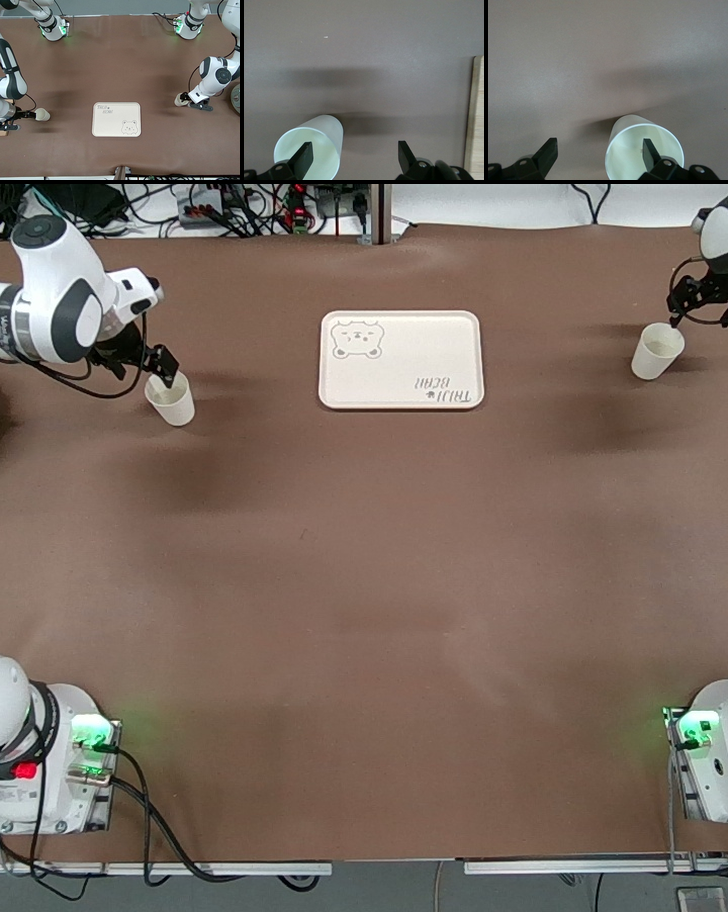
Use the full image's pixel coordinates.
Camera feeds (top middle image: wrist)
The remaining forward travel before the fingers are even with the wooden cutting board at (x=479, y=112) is 2.1 in.
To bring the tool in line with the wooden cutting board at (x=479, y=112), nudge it right.
